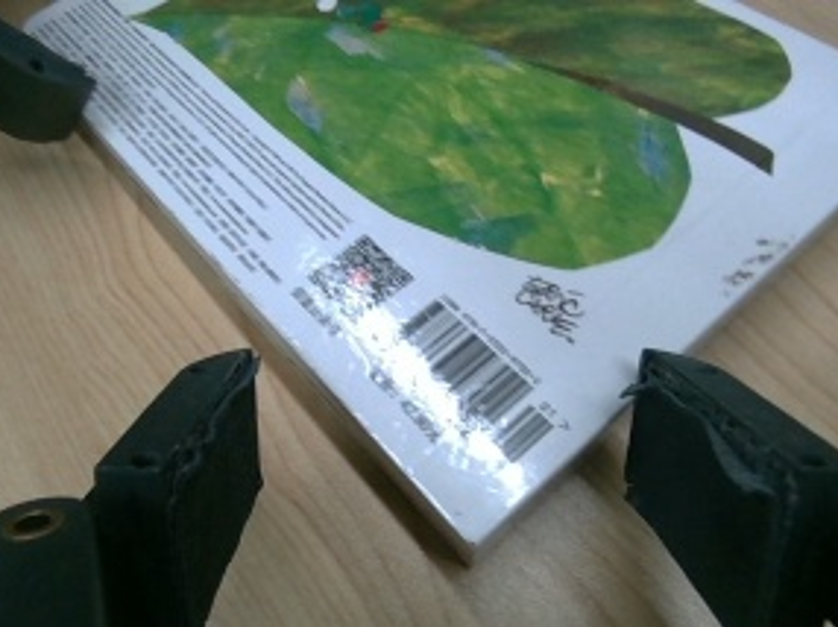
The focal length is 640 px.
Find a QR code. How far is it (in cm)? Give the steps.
Pixel: (358, 279)
Endpoints: (332, 298), (389, 257)
Apparent size = √((389 - 332)² + (298 - 257)²) = 70 px
Real size ≈ 1.2 cm
Distance from the camera = focal length · real size / apparent size = 640 · 1.2 / 70 = 11.0 cm
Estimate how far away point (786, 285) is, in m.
0.13
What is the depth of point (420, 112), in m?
0.13
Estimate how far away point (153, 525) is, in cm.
6.4
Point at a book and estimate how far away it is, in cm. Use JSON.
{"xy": [490, 188], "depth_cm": 11.3}
